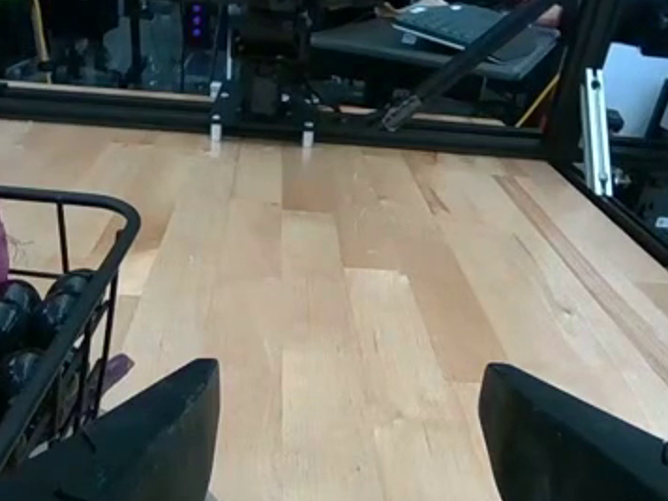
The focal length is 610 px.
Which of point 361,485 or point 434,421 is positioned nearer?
point 361,485

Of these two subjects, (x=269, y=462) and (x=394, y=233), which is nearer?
(x=269, y=462)

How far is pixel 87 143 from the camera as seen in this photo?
65.8 cm

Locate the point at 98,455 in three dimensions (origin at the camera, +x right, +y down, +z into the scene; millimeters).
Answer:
(-27, 23, 66)

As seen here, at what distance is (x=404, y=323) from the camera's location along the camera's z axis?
40.8 centimetres

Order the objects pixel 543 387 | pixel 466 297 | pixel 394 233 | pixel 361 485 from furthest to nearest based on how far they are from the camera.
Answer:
1. pixel 394 233
2. pixel 466 297
3. pixel 361 485
4. pixel 543 387

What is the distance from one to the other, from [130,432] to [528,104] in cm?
102.1

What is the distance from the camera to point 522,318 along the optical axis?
43.4cm

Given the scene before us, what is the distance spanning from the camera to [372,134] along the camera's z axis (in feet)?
2.549

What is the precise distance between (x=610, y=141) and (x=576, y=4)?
0.182 m

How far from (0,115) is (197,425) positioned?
76.9 cm

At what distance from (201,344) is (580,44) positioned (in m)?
0.631

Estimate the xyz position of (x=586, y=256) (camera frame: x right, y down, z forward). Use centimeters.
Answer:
(21.8, 0.6, 54.0)

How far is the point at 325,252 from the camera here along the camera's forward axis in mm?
489

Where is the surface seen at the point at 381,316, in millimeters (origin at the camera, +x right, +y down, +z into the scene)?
(32, 45, 415)

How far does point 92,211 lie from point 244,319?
0.202 meters

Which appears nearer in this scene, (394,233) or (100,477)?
(100,477)

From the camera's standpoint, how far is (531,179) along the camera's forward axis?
718 mm

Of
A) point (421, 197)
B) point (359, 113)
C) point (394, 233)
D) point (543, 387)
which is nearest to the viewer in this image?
point (543, 387)

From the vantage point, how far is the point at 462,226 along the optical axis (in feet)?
1.863

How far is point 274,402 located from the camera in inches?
12.72

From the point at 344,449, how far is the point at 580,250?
1.129 ft

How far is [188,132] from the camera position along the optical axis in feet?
2.438
